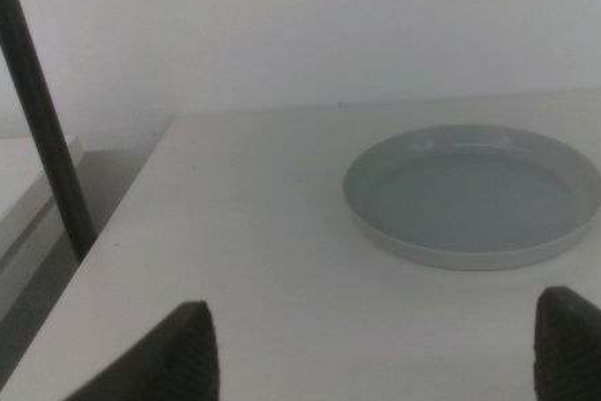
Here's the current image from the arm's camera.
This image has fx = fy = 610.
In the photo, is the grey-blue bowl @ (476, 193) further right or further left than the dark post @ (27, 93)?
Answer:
right
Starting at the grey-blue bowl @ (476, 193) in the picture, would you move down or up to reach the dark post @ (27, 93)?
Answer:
up
